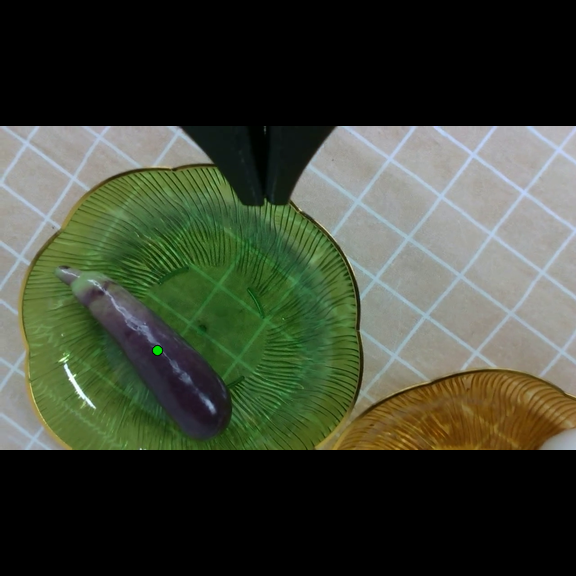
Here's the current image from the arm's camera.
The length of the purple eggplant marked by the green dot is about 6 inches.
